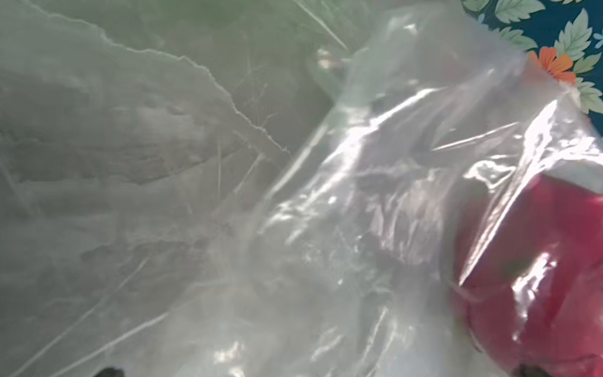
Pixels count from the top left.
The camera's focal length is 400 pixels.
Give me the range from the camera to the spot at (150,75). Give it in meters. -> 0.184 meters
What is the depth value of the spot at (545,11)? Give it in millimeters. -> 597 millimeters
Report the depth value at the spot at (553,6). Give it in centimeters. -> 58.8 centimeters
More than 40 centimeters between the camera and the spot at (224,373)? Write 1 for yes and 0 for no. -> 0
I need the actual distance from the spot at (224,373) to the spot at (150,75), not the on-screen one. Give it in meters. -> 0.128 meters
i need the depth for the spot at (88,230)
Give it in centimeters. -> 15.3 centimeters
